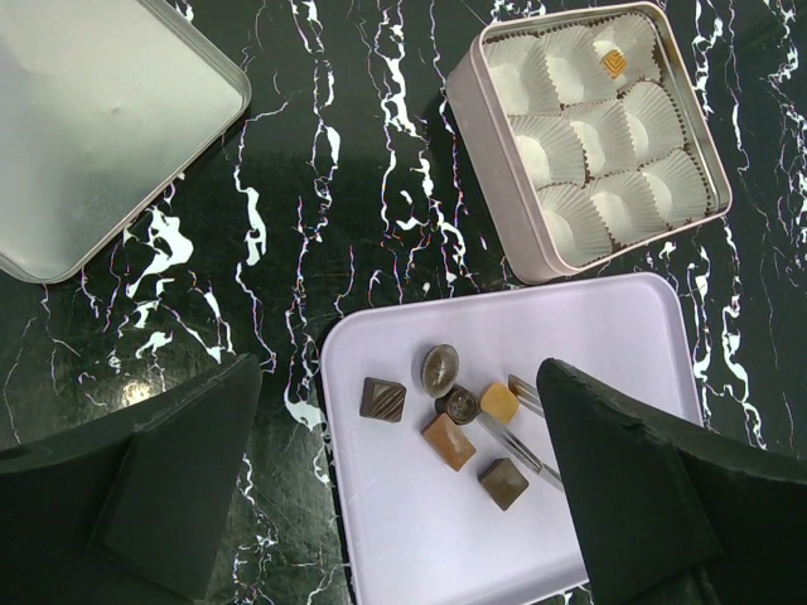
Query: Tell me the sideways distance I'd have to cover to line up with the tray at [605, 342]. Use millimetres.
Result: 164 right
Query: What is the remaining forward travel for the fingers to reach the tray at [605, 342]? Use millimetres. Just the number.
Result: 156
